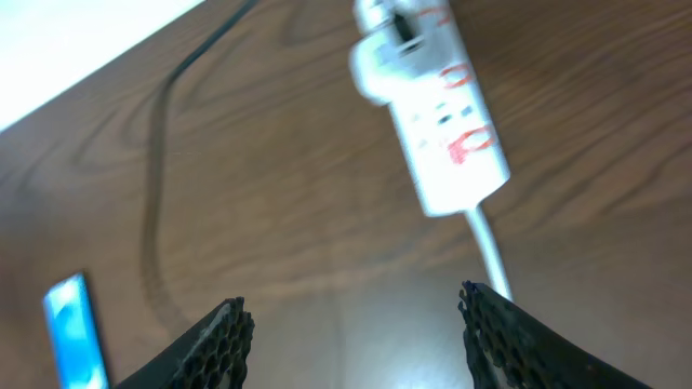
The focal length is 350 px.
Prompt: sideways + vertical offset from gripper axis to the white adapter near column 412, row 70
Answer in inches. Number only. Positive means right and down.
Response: (2.1, -1.8)

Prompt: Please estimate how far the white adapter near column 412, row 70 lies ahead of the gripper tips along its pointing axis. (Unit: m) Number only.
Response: 0.212

